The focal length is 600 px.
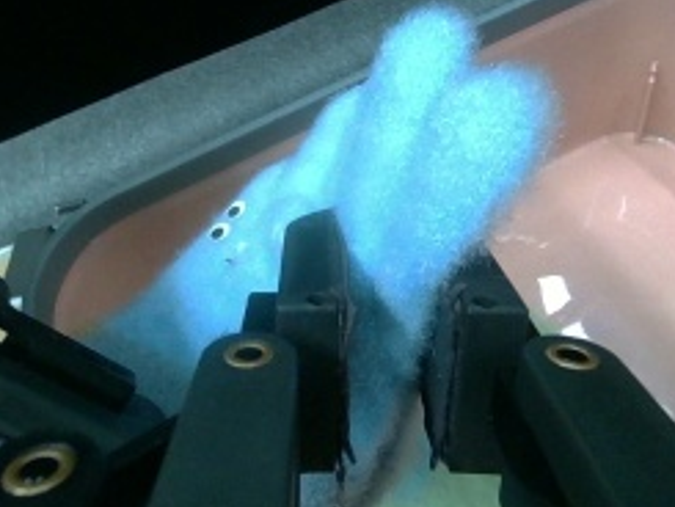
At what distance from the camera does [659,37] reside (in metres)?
0.23

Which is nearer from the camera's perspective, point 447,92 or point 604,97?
point 447,92

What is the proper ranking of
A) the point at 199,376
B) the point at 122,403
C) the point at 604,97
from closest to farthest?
the point at 199,376, the point at 122,403, the point at 604,97

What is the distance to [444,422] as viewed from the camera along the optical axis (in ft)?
0.27

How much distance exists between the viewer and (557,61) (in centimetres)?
23.5

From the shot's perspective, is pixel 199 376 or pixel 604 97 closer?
pixel 199 376

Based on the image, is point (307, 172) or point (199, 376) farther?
point (307, 172)

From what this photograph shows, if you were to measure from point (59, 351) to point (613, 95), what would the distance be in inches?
9.82

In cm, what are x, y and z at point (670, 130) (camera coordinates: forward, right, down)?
(26.2, 14.4, -5.3)

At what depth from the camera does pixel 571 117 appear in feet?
0.85

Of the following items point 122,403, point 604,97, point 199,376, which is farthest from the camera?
point 604,97

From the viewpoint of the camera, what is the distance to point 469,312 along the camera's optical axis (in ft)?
0.25

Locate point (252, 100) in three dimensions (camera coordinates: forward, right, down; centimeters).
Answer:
(102.4, -14.8, -26.5)

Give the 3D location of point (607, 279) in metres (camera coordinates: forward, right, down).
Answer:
(0.240, 0.106, 0.010)

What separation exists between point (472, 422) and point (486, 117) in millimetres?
43

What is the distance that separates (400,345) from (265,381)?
0.03 m

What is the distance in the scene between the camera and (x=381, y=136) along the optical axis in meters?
0.09

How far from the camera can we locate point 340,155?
0.329 ft

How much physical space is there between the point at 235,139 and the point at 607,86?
0.16m

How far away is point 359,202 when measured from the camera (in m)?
0.09

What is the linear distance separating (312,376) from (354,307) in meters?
0.02

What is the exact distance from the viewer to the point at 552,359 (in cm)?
7.0

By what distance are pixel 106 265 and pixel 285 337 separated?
158 mm
